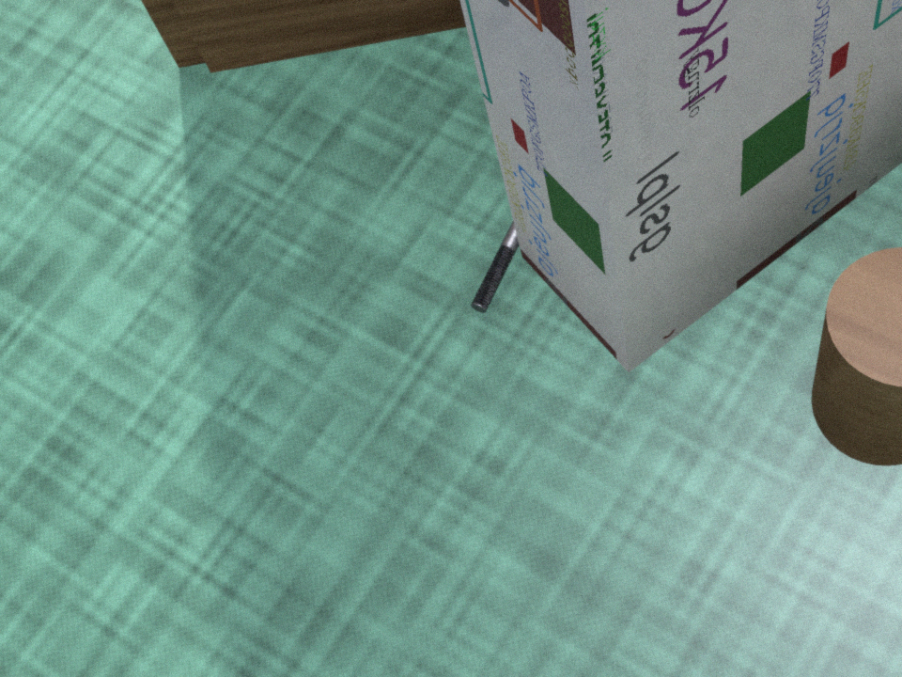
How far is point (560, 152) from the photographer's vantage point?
9.93 inches

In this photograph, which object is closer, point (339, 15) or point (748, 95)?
point (748, 95)

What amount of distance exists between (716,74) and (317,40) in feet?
0.490

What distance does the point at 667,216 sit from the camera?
0.266m

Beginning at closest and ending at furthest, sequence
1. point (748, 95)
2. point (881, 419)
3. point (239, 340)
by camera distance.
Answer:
point (748, 95) → point (881, 419) → point (239, 340)

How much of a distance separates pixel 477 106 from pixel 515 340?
0.065 meters

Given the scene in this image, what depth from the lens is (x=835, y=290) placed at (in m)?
0.269

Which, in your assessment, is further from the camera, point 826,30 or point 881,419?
point 881,419

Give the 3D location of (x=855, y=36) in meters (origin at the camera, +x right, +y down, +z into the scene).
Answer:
(0.074, -0.055, 0.260)

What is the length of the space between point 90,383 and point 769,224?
16.0cm

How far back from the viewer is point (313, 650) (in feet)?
0.978

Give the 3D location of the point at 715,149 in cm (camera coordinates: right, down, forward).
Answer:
(4.8, -3.4, 25.8)

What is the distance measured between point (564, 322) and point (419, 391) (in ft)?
0.119

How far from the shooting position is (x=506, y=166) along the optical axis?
11.40 inches

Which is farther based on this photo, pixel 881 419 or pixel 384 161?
pixel 384 161

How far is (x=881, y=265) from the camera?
0.883ft

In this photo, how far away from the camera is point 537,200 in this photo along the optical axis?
0.286 meters

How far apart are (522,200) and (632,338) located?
3.7 cm

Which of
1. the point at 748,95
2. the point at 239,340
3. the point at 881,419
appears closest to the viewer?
the point at 748,95

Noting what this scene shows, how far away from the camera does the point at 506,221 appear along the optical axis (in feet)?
1.099

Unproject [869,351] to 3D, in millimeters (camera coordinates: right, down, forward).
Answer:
(78, 2, 262)

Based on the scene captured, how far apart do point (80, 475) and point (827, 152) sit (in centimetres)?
18.0

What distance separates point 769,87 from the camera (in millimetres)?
253
